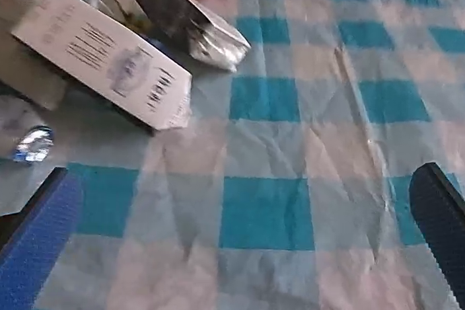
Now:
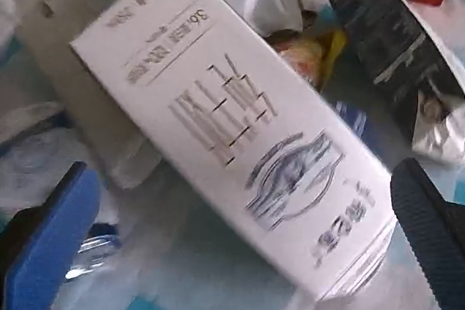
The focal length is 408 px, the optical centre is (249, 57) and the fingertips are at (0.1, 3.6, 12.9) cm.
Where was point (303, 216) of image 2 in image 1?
[138, 87]
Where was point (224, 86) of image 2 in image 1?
[89, 36]
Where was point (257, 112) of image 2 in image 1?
[106, 44]
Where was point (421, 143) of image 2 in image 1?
[195, 53]
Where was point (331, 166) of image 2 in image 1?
[147, 62]
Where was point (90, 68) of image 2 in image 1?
[23, 41]
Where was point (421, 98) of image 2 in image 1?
[188, 31]
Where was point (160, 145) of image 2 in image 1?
[65, 67]
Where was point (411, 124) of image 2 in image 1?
[187, 46]
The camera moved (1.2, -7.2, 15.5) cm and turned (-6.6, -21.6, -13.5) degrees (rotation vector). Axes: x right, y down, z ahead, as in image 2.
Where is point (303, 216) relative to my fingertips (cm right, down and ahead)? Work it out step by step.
Same point in image 1: (138, 87)
Lens distortion: large, but it has little effect on this depth
Without the rotation = (138, 87) rotated by (6.6, 21.6, 13.5) degrees = (295, 32)
Parallax in y = 32 - 216 = -184 px
Pixels from centre = 32 - 57 = -25 px
Depth = (focal length · move down - pixels from centre · move ahead) / parallax = (408 · (-7.2) - (-25) · 15.5) / (-184) = (-2937.6 - (-387.5)) / (-184) = -2550.1 / (-184) = 13.9 cm
Right of the camera ≈ 2.0 cm
Down from the camera ≈ 5.8 cm
From the fingertips = (right, down, depth) - fingertips = (2.0, 5.8, 13.9) - (0.1, 3.6, 12.9) = (1.9, 2.2, 1.0) cm
Is that point where the fingertips would close? no
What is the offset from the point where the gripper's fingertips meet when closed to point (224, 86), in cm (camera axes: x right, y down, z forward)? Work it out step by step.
Same point in image 1: (89, 36)
Lens distortion: small
Without the rotation = (89, 36) rotated by (6.6, 21.6, 13.5) degrees = (262, -26)
Parallax in y = -26 - 86 = -112 px
Pixels from centre = -26 - 57 = -83 px
Depth = (focal length · move down - pixels from centre · move ahead) / parallax = (408 · (-7.2) - (-83) · 15.5) / (-112) = (-2937.6 - (-1286.5)) / (-112) = -1651.1 / (-112) = 14.7 cm
Right of the camera = (x - centre x) · depth / focal length = (224 - 249) · 14.7 / 408 = -0.9 cm
Down from the camera = (y - centre y) · depth / focal length = (86 - 57) · 14.7 / 408 = 1.0 cm
From the fingertips = (right, down, depth) - fingertips = (-0.9, 1.0, 14.7) - (0.1, 3.6, 12.9) = (-1.0, -2.6, 1.8) cm
Is that point where the fingertips would close? no
